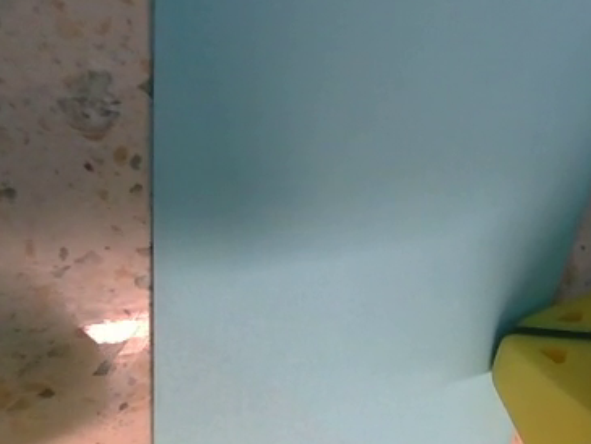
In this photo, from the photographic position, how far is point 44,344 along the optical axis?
9.2 cm

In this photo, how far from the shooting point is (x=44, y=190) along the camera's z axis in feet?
0.28

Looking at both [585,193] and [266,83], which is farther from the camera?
[585,193]

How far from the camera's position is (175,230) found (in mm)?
96

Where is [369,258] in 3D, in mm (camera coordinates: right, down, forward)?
(14, 7, 118)

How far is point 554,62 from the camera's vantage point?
123 millimetres

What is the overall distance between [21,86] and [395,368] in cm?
9.1

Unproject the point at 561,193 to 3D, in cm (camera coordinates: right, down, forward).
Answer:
(6.0, -0.6, 14.0)

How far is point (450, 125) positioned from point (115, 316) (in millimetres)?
67

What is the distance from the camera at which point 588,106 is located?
0.437 feet

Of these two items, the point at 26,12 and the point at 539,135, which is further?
the point at 539,135

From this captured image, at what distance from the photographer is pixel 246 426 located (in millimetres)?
118

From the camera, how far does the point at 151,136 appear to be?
89mm

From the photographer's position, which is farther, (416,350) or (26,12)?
(416,350)

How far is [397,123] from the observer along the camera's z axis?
0.360ft

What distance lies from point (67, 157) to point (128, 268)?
19 millimetres

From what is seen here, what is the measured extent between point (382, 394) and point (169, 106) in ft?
0.26

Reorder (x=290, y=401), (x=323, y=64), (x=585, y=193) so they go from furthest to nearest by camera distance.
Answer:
1. (x=585, y=193)
2. (x=290, y=401)
3. (x=323, y=64)

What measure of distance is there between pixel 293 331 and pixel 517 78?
0.209ft

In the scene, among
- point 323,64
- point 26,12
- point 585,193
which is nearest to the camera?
point 26,12

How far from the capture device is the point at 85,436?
3.98 inches

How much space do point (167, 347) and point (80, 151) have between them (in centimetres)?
3.5

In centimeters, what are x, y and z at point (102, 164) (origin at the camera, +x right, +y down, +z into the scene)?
(-2.6, -0.8, 8.7)
